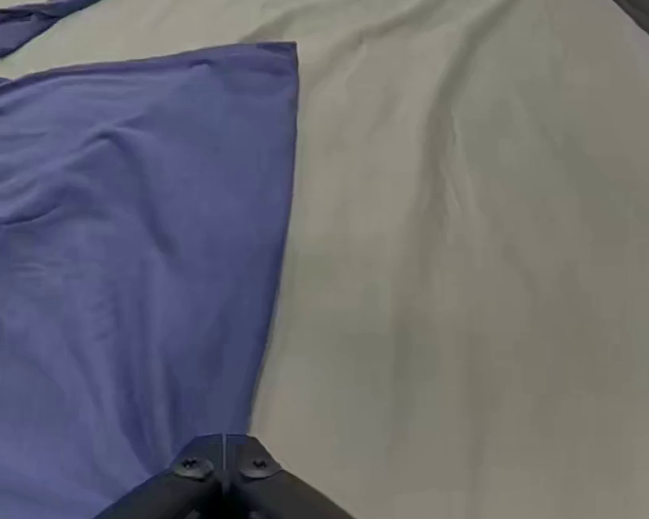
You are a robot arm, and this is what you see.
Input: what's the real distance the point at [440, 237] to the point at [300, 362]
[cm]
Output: ~11.8 centimetres
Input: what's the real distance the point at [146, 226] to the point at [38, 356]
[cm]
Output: ~9.7 centimetres
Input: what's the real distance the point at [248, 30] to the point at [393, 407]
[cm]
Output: ~36.0 centimetres
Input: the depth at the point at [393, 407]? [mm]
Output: ~207 millimetres
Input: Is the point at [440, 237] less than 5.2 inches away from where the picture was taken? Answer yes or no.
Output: No
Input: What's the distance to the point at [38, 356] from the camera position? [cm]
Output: ~19.5 centimetres
